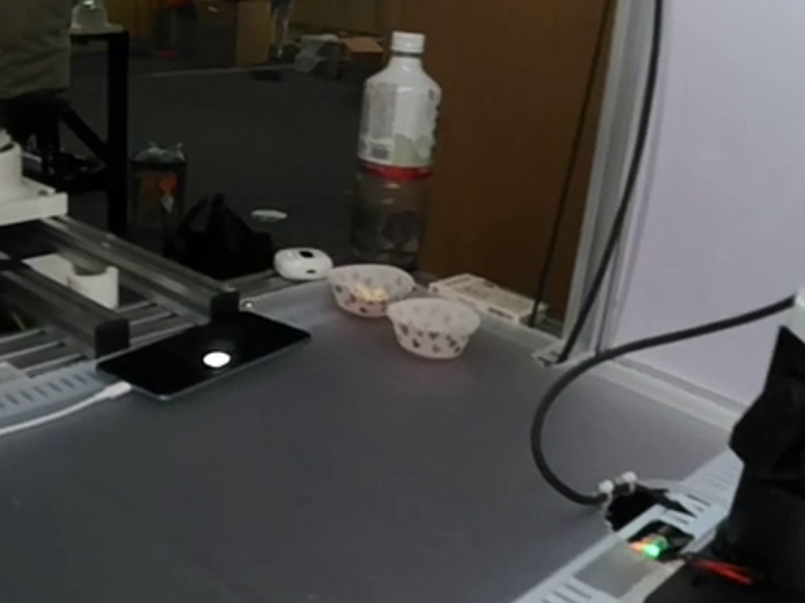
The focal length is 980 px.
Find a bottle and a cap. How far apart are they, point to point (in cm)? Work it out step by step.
Bottle: pixel (400, 98), depth ~ 88.9 cm
Cap: pixel (404, 43), depth ~ 88.7 cm
Gap across the image ~ 5.5 cm
Depth gap = 88.9 - 88.7 = 0.2 cm
Total distance = sqrt(gap across the image**2 + depth gap**2) = sqrt(5.5**2 + 0.2**2) = 5.5 cm
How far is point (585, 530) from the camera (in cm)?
56.4
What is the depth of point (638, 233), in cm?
76.1
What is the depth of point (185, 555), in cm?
51.4
